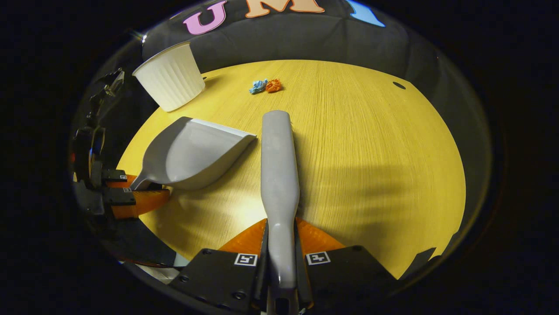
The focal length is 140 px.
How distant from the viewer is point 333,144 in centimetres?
20.4

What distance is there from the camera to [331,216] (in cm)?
14.9

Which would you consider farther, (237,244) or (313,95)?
(313,95)

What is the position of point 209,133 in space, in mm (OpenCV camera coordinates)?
(-143, -62, 252)

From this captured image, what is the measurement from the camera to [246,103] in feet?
0.98

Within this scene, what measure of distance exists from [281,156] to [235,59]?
2.462 ft

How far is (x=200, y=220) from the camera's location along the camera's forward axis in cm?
16.2

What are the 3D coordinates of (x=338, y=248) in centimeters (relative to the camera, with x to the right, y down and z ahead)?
(4.2, 7.1, 7.5)

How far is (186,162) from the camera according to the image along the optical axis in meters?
0.22

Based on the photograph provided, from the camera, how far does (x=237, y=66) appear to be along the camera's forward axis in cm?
51.8

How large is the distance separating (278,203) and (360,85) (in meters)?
0.41

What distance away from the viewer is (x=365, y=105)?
25.1 cm

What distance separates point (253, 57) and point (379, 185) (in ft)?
2.54

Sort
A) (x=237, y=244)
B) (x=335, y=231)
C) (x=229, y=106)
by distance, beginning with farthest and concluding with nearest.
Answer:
(x=229, y=106) → (x=335, y=231) → (x=237, y=244)

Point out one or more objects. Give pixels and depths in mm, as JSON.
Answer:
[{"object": "dustpan", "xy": [192, 151], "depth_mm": 236}, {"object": "wooden table", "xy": [371, 153], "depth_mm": 187}, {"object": "grey small broom", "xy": [278, 162], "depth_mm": 141}]

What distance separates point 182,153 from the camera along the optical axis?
23.5 cm

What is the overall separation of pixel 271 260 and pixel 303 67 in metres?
0.57

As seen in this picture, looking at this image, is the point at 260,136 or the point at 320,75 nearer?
the point at 260,136
